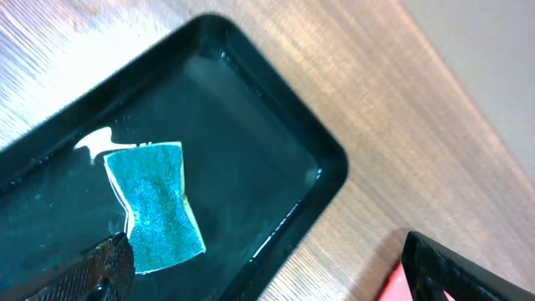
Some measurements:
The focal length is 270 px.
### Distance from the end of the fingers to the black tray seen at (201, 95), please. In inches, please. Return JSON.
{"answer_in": 7.1}

